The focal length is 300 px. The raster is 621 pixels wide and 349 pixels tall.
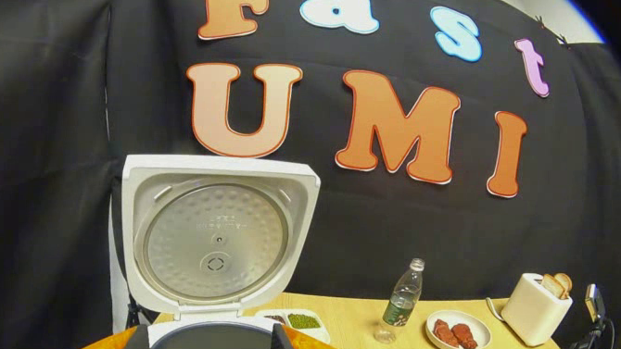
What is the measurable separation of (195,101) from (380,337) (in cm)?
87.3

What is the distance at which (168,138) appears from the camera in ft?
2.761

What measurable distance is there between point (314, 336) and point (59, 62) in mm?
1006

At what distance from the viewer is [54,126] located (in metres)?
0.538

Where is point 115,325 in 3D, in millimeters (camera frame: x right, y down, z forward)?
(-742, 694, 846)

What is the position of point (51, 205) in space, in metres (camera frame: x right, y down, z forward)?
(-0.650, 0.074, 0.538)

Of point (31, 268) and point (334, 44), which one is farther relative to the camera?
point (334, 44)

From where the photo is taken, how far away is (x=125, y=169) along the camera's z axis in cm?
25.7

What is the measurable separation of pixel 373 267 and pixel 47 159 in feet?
3.140

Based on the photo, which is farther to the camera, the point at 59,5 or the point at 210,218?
the point at 59,5

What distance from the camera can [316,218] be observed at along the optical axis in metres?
0.830

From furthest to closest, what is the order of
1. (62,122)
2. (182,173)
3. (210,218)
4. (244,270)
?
1. (62,122)
2. (244,270)
3. (210,218)
4. (182,173)

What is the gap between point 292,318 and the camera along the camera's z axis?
0.623m

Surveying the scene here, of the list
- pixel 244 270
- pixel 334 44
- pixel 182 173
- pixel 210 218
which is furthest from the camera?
pixel 334 44

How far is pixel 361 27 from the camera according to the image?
0.781 meters

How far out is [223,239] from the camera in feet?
1.136

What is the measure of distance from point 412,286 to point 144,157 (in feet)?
1.879

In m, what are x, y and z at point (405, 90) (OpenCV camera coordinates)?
(0.284, -0.268, 0.786)

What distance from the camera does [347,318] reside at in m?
0.672

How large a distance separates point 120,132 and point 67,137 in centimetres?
21.2

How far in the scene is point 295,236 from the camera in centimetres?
39.1

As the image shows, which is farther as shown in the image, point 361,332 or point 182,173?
point 361,332

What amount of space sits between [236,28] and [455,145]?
72.7 cm
